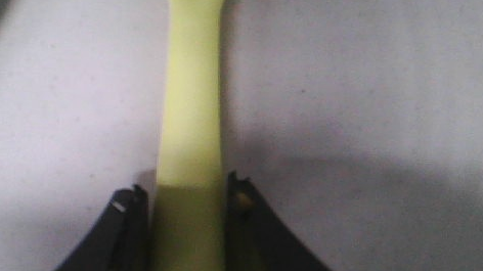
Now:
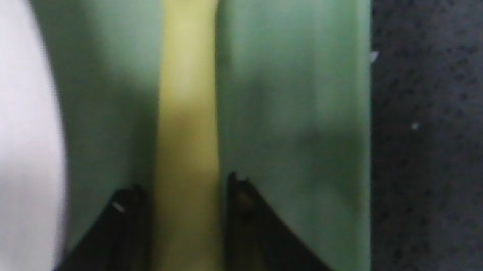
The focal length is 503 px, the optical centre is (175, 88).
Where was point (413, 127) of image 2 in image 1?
out of view
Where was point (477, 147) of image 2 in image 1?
out of view
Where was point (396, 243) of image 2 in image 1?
out of view
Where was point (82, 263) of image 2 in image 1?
on the gripper
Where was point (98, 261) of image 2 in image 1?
on the gripper
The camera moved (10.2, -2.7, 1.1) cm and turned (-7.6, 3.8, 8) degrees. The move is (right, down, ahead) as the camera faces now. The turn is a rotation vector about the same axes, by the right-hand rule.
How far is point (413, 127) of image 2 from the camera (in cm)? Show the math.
Match in image 1: out of view, so can't triangulate
Depth ≈ 13.2 cm
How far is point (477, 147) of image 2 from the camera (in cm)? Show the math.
Match in image 1: out of view, so can't triangulate
Depth ≈ 13.4 cm
